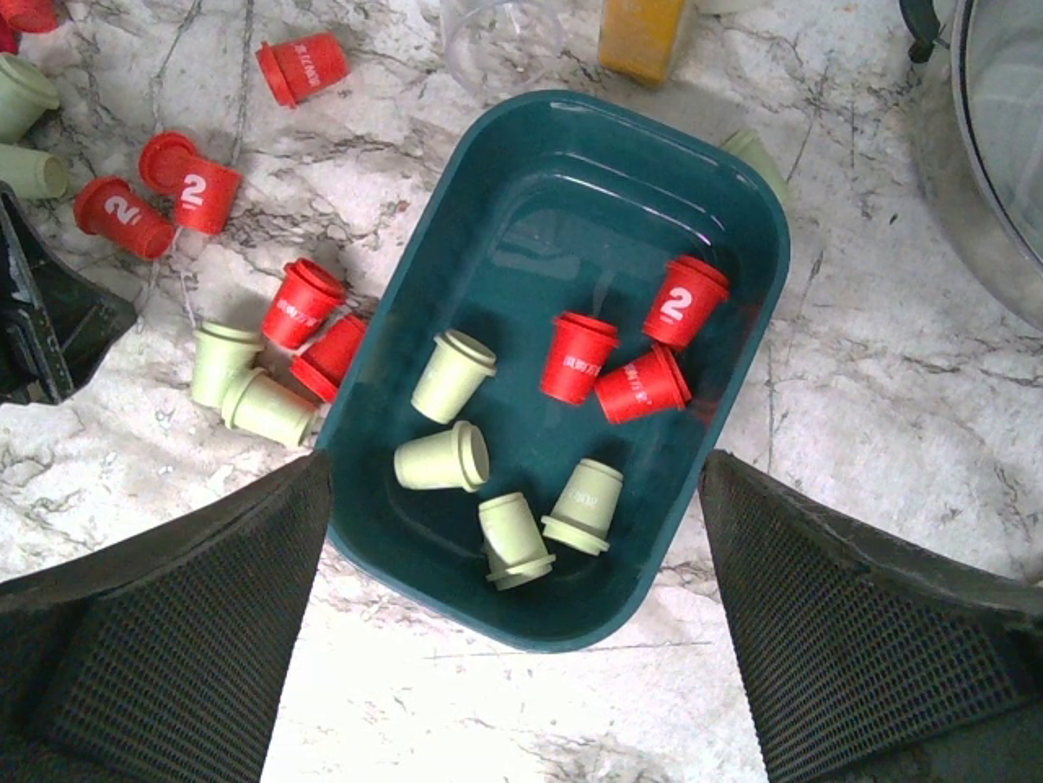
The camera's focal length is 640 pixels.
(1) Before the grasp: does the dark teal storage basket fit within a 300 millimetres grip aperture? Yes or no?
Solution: Yes
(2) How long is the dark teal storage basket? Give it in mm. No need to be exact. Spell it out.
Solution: Two hundred forty-three millimetres
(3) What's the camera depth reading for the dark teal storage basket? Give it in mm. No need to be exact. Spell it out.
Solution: Three hundred twenty-nine millimetres
